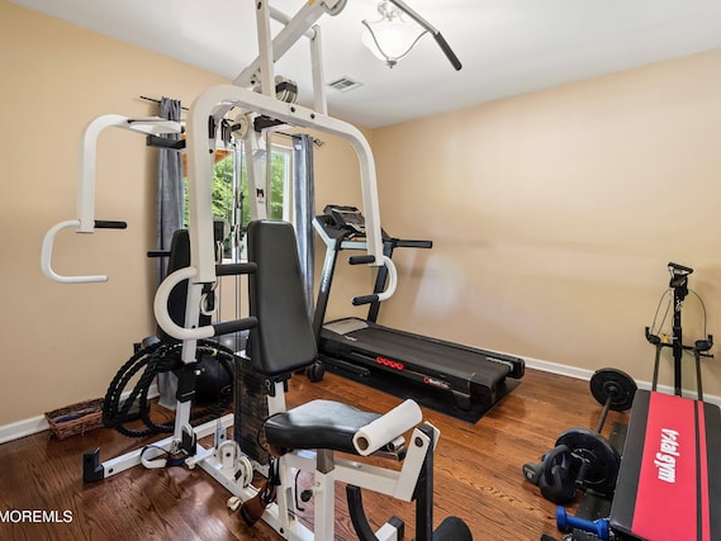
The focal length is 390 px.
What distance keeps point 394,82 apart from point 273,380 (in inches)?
112

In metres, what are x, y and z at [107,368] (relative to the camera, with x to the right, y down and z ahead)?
(-1.74, 0.67, 2.64)

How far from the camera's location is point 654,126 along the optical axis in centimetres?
296

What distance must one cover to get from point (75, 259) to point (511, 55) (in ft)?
10.8

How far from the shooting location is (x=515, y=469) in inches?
82.1

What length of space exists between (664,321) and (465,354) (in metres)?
1.47

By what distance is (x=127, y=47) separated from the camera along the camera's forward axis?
2648 millimetres

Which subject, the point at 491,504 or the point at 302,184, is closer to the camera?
the point at 491,504

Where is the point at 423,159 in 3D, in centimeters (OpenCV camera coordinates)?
(69, -121, 426)

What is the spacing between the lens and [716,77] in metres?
2.75

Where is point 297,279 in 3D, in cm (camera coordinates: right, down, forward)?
(-25, 3, 154)

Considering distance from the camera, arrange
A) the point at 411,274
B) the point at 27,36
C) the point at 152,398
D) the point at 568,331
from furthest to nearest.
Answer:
1. the point at 411,274
2. the point at 568,331
3. the point at 152,398
4. the point at 27,36

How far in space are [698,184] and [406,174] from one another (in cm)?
252

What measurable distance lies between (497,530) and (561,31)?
2845 millimetres

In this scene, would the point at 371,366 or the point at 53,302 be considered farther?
the point at 371,366

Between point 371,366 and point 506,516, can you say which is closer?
point 506,516

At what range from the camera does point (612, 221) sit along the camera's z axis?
10.4 ft

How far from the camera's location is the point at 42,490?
1826 millimetres

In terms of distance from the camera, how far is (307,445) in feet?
4.08

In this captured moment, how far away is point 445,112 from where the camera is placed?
4043mm

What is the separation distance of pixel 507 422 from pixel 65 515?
2.43 metres

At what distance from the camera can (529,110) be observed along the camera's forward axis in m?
3.52

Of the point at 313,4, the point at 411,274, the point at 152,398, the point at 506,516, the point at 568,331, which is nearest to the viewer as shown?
the point at 313,4
